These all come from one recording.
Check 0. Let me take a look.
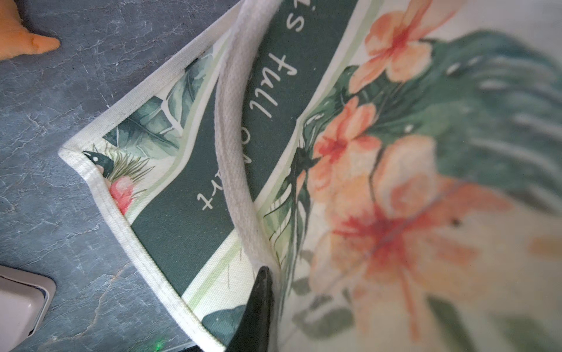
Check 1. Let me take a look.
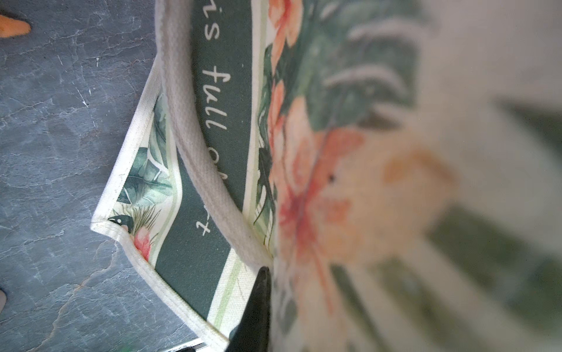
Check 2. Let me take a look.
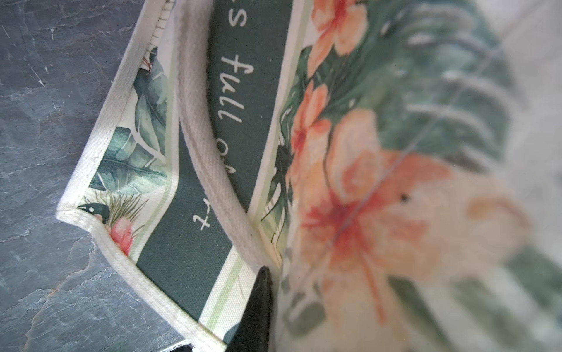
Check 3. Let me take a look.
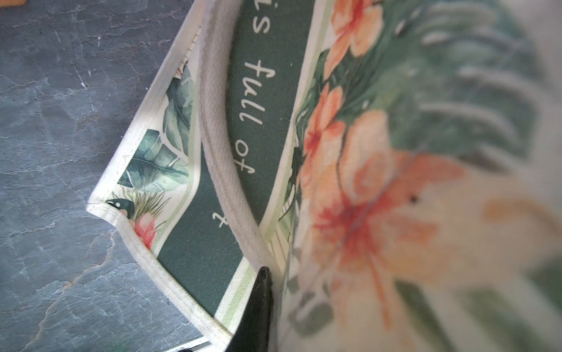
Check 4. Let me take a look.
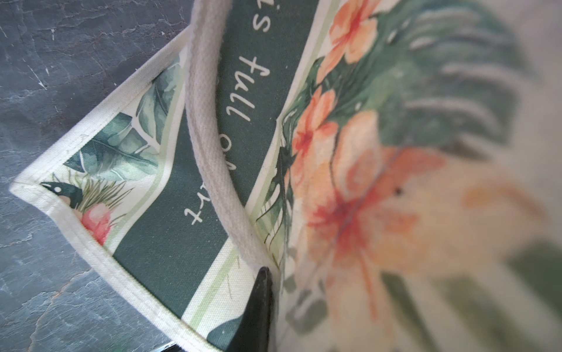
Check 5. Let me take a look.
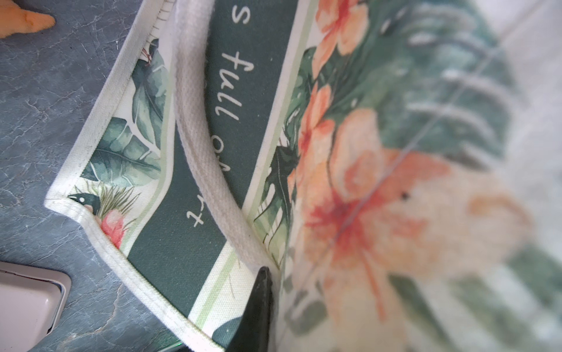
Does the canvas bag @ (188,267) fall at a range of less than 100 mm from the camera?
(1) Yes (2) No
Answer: (2)
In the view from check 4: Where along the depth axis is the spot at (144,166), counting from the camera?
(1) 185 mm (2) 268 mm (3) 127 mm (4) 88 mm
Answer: (1)
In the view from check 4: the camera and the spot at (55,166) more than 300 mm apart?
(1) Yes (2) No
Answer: (2)
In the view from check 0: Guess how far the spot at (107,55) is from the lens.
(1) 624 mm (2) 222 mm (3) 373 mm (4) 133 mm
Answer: (2)
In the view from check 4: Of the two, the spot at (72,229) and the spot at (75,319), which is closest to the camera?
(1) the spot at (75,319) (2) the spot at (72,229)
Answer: (2)
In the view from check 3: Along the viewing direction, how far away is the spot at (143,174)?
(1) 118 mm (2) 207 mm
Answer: (2)
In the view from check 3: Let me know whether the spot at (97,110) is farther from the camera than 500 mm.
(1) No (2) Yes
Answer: (1)
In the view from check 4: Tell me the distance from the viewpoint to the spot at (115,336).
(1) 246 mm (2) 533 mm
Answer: (1)
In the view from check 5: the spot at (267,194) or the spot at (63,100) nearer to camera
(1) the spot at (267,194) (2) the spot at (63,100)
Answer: (1)
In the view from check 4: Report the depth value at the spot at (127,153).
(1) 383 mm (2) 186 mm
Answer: (2)
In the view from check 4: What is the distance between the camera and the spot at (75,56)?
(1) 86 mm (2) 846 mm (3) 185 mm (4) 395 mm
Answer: (3)
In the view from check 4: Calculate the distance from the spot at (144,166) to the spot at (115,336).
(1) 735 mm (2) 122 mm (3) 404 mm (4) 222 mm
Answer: (4)
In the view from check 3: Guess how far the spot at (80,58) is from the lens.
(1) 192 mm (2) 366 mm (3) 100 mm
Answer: (1)
